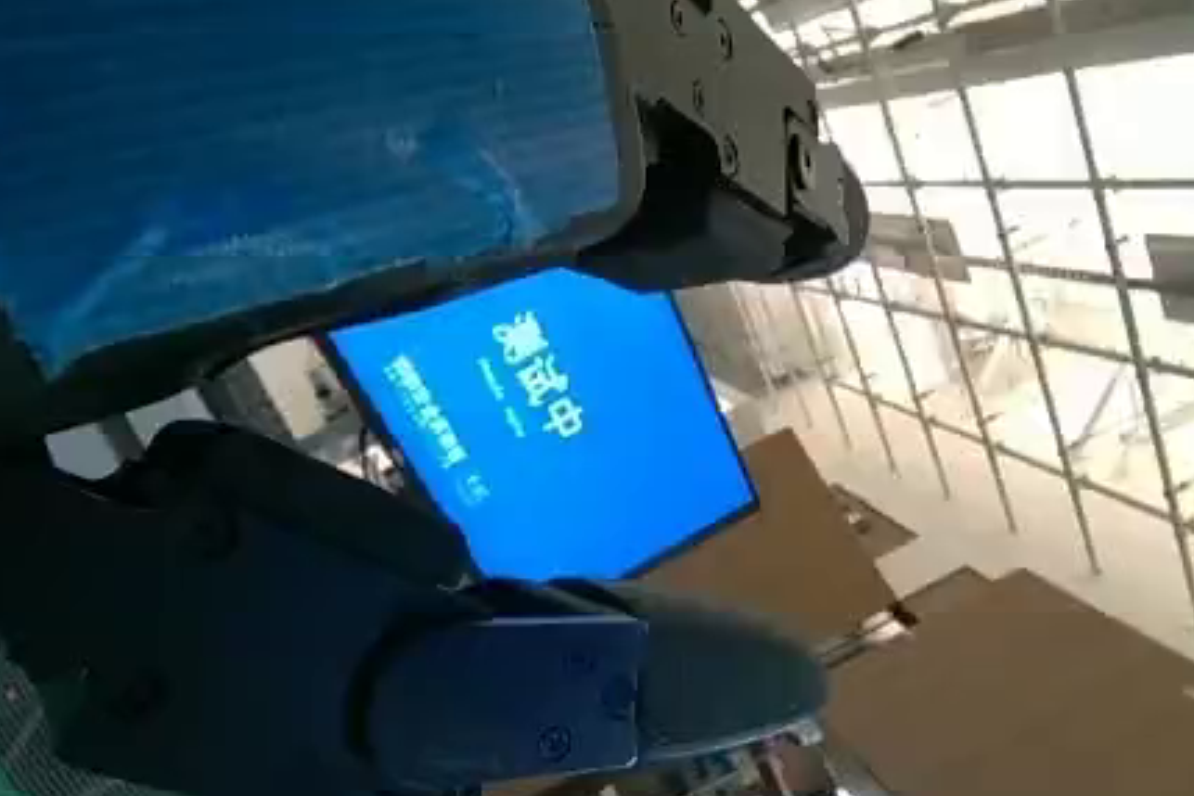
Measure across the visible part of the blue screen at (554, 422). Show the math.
Actual size ≈ 35.5 cm
Edge pixels: (422, 480), (700, 359)
Apparent size = √((700 − 422)² + (480 − 359)²) = 303 px
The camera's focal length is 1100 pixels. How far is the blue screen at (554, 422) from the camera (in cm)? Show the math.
Depth = focal length × actual size / apparent size = 1100 × 35.5 / 303 = 128.9 cm
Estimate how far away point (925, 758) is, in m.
2.859
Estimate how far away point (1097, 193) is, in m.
3.311
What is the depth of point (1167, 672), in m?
2.789
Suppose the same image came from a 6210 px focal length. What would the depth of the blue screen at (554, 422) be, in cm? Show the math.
Depth = focal length × actual size / apparent size = 6210 × 35.5 / 303 = 727.6 cm
